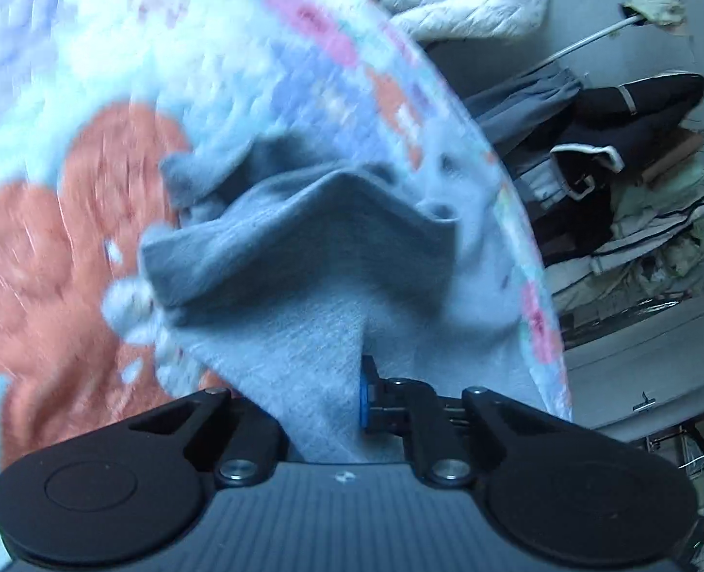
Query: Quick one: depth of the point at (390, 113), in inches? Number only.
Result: 14.9
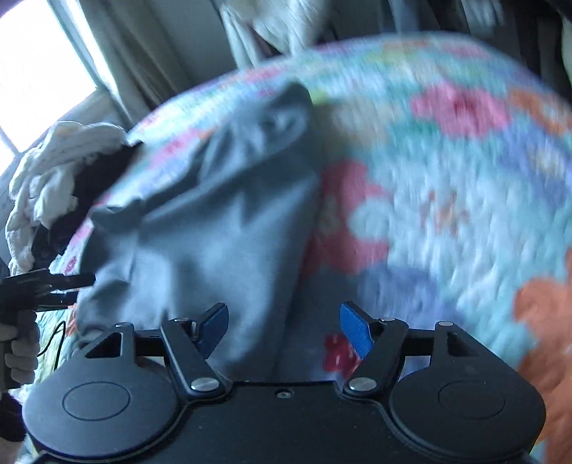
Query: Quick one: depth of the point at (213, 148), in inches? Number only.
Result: 14.3
